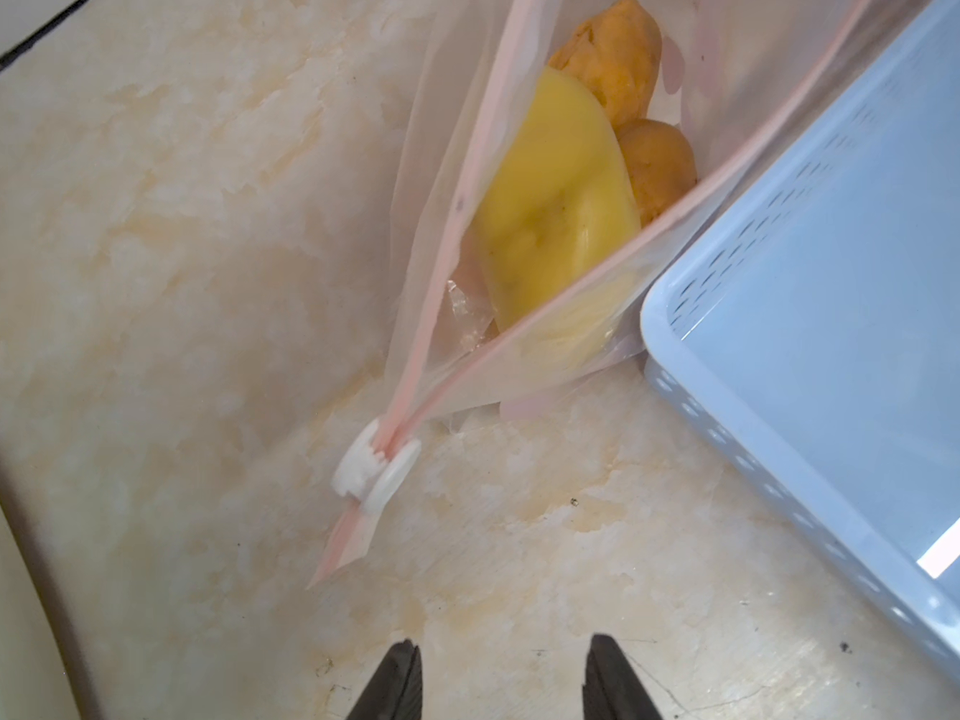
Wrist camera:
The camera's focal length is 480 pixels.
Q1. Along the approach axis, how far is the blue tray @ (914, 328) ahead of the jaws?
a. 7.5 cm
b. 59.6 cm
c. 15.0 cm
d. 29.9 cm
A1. c

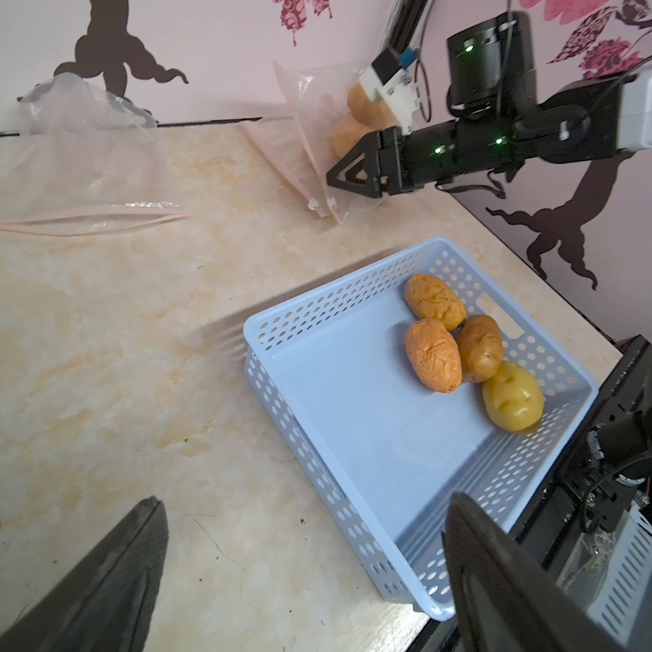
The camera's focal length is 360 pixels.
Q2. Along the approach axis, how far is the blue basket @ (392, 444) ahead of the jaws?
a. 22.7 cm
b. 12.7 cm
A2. a

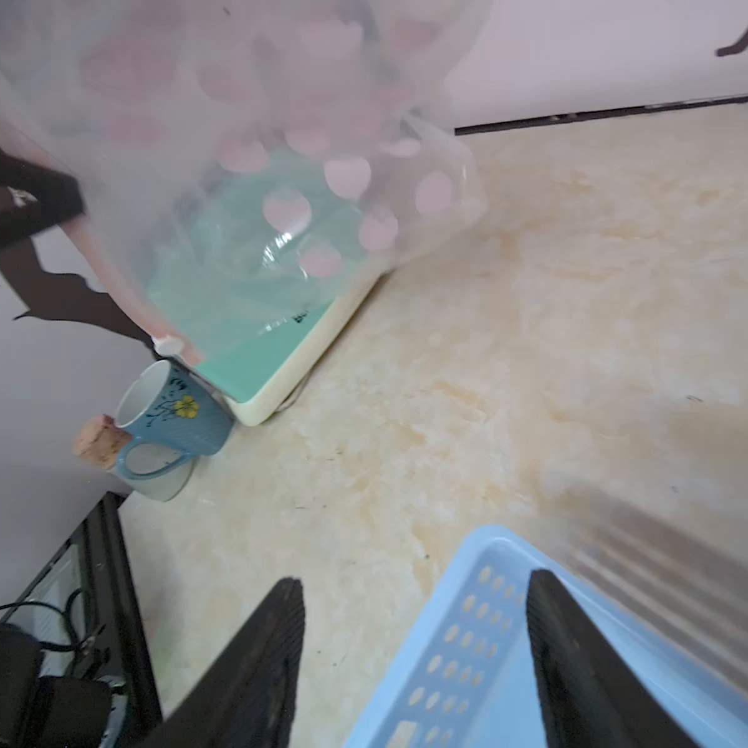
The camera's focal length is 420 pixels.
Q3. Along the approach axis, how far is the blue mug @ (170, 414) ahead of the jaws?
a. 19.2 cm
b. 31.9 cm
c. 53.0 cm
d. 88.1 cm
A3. b

